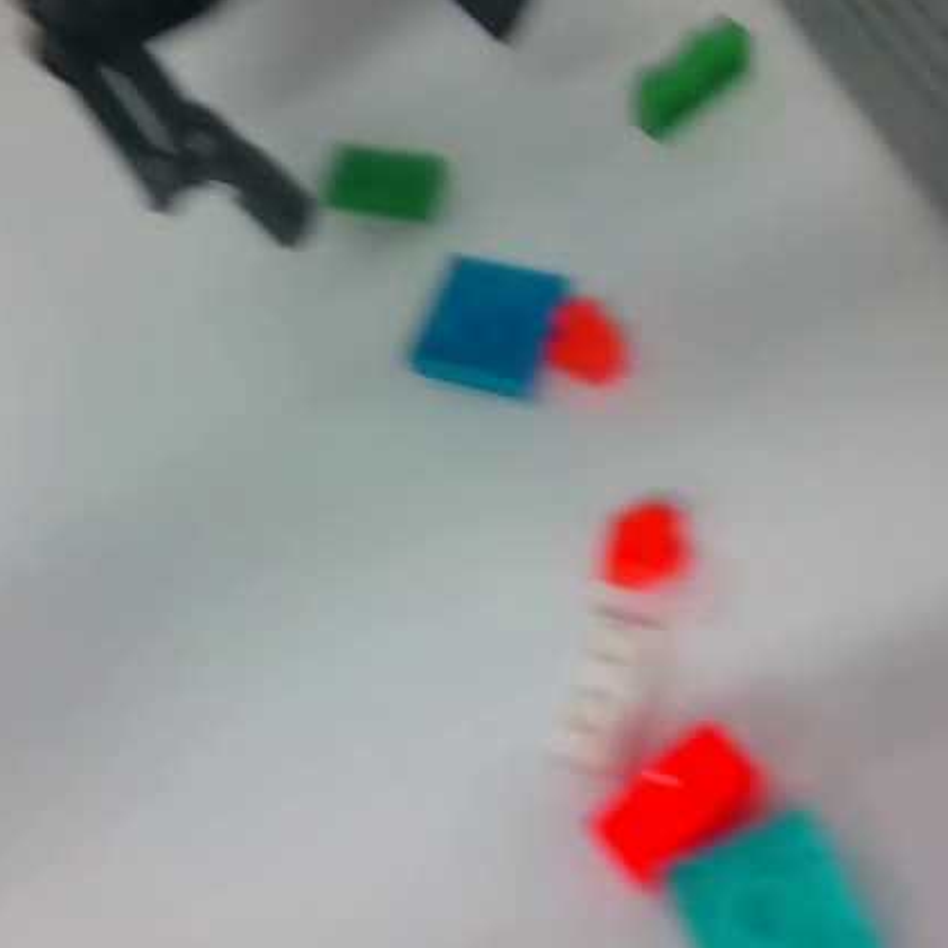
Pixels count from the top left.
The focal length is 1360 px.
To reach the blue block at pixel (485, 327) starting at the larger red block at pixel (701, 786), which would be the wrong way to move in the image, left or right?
right
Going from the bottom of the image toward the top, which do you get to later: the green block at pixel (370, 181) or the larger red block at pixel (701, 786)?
the green block
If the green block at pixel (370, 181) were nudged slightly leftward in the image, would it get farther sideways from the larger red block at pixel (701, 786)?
yes
